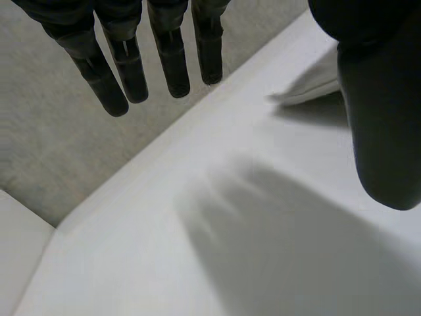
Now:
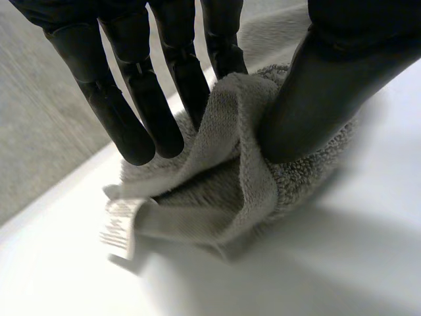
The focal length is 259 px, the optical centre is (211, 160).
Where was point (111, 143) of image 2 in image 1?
[251, 58]
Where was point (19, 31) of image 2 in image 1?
out of view
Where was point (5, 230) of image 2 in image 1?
[175, 129]
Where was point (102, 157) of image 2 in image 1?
[249, 69]
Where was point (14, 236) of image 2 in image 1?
[188, 131]
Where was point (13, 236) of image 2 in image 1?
[186, 131]
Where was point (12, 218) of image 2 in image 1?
[176, 122]
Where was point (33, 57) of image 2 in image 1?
out of view
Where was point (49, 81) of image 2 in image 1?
out of view
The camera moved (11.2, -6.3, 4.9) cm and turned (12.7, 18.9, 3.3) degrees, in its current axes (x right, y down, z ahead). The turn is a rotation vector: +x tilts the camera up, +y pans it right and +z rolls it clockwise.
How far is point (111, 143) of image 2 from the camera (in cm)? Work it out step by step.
Same point in image 1: (251, 58)
Lens distortion: small
With the camera's turn undone = (251, 58) rotated by (-12.7, -18.9, -3.3) degrees = (161, 120)
Disparity in x = 161 − 111 = 50 px
Pixels from centre = 161 − 211 = -50 px
Depth = (focal length × move right − pixels from centre × move ahead) / disparity = (259 × 11.2 − (-50) × 4.9) / 50 = (2900.8 − (-245)) / 50 = 3145.8 / 50 = 62.9 cm
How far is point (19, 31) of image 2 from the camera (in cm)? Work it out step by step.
Same point in image 1: out of view, so can't triangulate
Depth ≈ 51.3 cm
